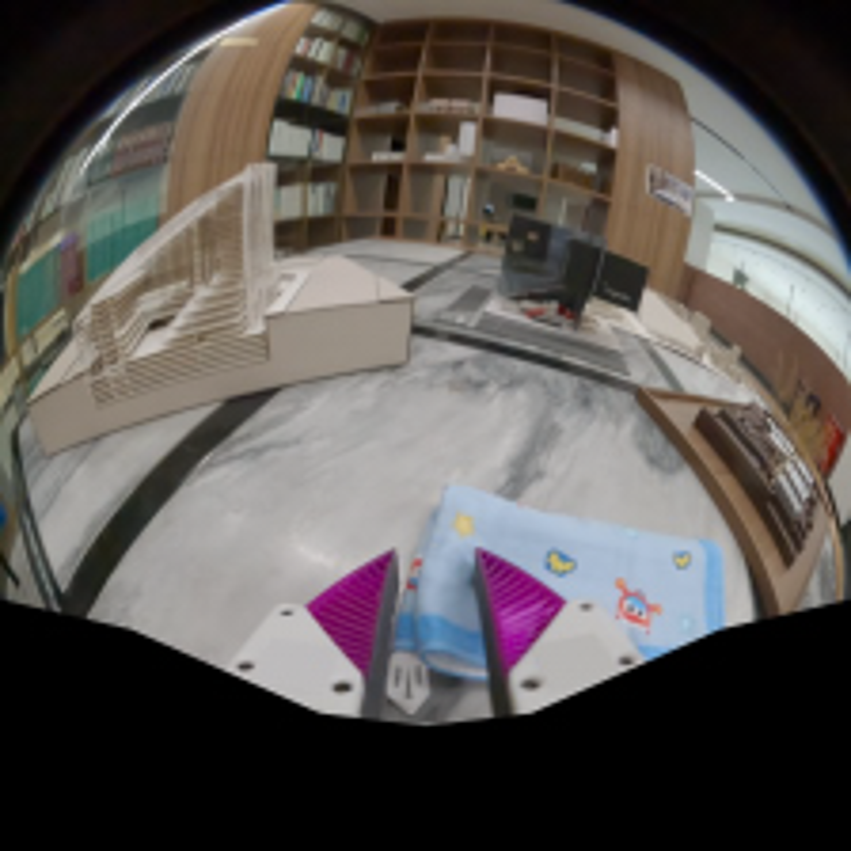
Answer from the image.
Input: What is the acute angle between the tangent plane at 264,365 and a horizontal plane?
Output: ~88 degrees
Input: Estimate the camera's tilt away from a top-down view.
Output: ~53 degrees
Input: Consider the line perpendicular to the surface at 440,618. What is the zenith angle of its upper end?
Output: ~8 degrees
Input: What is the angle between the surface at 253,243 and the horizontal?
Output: ~89 degrees
